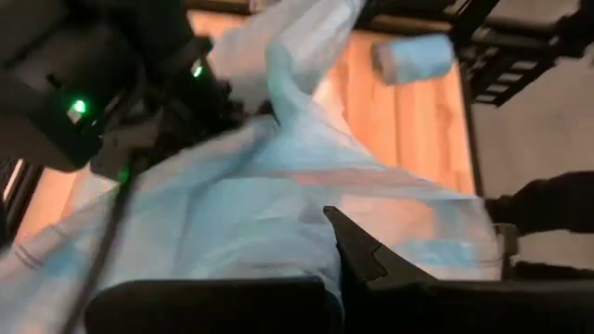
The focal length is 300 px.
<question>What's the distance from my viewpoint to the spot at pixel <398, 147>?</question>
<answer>0.549 meters</answer>
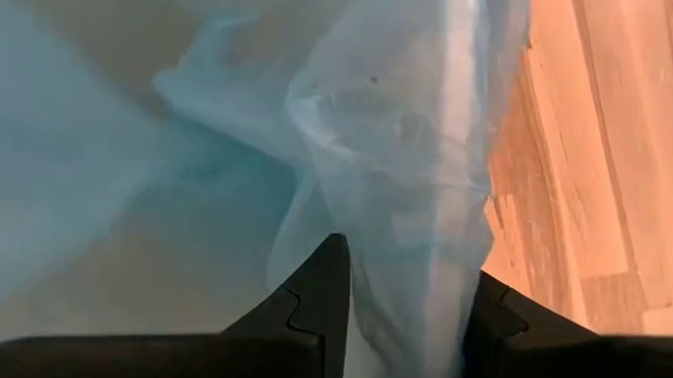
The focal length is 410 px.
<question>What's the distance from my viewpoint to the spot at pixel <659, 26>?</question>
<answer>0.352 meters</answer>
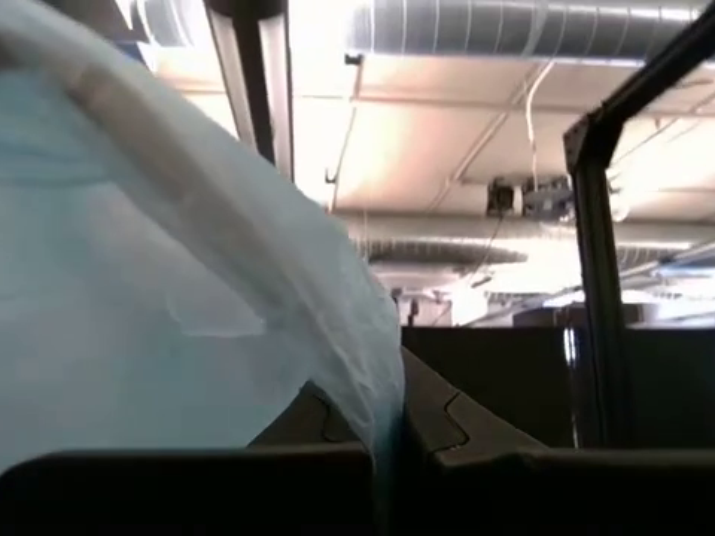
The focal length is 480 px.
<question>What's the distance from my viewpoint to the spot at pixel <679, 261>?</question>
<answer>3.901 meters</answer>
